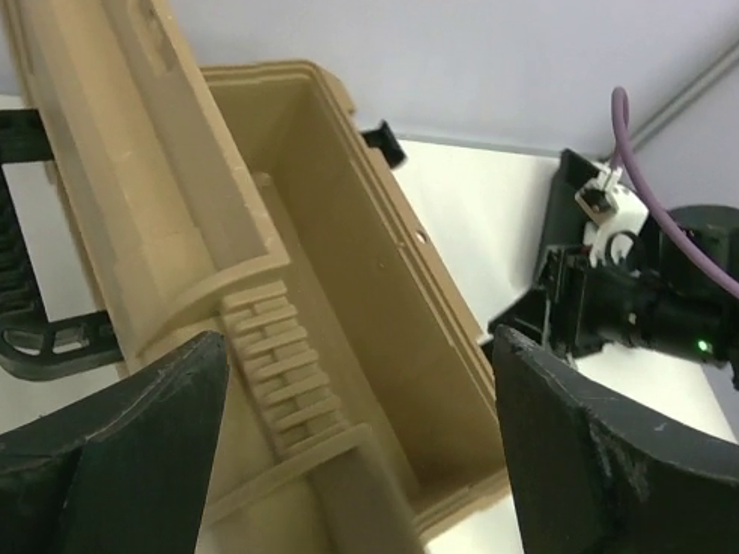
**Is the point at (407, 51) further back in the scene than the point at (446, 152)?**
no

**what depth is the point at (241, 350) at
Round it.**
about 7 in

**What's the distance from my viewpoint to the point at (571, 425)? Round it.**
about 4 in

